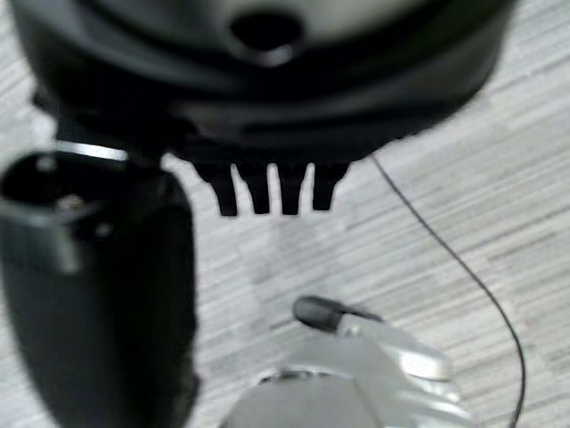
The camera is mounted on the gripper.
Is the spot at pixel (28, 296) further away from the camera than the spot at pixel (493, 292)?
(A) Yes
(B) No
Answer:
B
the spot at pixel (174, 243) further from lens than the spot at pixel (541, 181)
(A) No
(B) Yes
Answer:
A
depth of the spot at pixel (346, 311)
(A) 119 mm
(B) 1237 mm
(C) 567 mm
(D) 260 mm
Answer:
C
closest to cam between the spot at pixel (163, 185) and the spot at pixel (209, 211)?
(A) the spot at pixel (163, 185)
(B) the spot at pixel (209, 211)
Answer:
A
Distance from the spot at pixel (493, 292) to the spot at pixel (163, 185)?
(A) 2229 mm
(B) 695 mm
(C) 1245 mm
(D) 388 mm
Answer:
B
